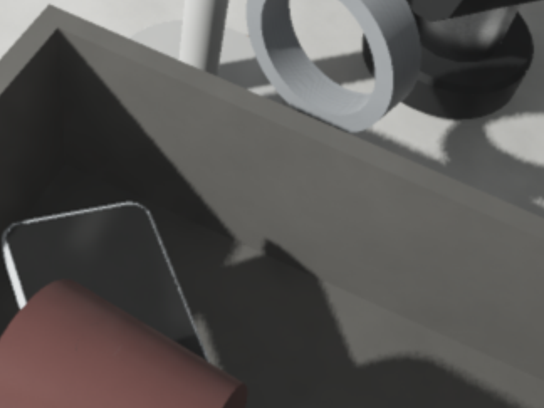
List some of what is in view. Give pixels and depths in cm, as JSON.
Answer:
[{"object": "cup", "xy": [104, 407], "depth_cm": 31.9}]

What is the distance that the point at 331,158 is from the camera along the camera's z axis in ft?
1.528

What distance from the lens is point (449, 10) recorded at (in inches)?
22.38

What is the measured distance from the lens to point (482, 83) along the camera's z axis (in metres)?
0.626

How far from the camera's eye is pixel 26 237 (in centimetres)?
44.0

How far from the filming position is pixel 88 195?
560 millimetres

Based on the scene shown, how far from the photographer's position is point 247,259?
551mm
